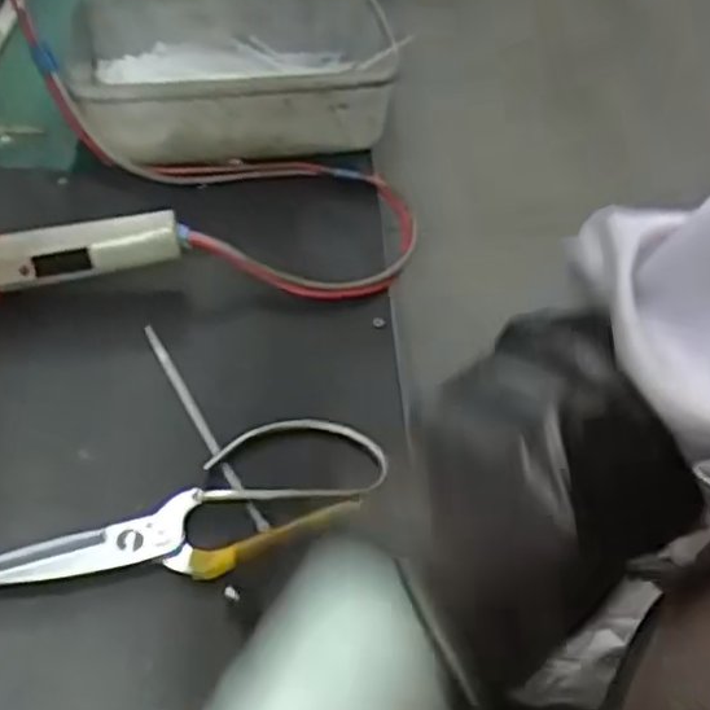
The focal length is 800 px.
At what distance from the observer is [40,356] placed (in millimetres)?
425

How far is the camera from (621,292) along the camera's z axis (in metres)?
0.285

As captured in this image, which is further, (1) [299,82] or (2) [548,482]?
(1) [299,82]

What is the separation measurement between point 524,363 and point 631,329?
39 millimetres

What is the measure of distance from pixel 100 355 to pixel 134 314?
0.034 m

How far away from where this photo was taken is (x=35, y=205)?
0.521m

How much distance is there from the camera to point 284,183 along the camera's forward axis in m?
0.544

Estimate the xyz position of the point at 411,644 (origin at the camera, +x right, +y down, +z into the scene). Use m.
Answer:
(0.012, 0.064, 0.179)

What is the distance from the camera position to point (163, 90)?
516 millimetres

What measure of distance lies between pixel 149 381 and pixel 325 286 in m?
0.117

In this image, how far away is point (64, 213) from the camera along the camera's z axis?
52.0 cm

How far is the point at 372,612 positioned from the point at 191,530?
0.204 meters

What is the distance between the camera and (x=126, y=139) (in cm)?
54.3

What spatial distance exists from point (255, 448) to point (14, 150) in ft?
1.037

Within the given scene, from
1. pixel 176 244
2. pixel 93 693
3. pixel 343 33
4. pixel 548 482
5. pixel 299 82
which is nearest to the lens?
pixel 548 482

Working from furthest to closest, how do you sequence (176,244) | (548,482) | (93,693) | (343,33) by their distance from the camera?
1. (343,33)
2. (176,244)
3. (93,693)
4. (548,482)

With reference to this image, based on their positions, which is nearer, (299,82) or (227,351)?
(227,351)

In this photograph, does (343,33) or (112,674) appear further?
(343,33)

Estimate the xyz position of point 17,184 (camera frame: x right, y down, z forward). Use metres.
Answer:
(-0.228, -0.115, 0.533)

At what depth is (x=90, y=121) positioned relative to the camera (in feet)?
1.696

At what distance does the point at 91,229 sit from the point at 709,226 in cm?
32.9

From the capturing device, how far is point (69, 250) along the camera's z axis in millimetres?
443

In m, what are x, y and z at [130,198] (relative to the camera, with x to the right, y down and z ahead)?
(-0.148, -0.103, 0.521)
